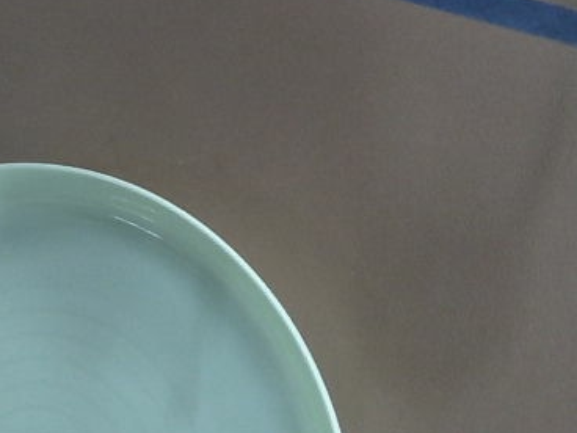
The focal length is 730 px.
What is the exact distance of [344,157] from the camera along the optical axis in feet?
0.694

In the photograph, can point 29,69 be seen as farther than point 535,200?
Yes

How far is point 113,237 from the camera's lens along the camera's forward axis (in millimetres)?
217

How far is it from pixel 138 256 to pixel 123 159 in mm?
31

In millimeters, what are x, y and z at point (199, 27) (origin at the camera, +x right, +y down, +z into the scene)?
(-27, -58, 221)

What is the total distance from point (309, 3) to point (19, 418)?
0.500 feet

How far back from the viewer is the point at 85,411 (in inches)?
8.54

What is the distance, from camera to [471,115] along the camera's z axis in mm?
207

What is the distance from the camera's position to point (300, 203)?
213mm

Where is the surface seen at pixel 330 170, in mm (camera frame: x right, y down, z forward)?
(12, -13, 212)

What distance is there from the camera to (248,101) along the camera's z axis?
217mm

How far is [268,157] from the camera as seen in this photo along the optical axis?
21.5 cm

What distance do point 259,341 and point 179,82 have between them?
3.19 inches

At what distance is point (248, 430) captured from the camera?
0.209 meters

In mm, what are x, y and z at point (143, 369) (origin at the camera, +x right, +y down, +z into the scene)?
(-42, 44, 214)

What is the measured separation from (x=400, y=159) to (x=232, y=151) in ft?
0.161

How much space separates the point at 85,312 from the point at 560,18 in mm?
160

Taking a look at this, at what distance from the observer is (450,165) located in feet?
0.678

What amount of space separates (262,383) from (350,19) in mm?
108
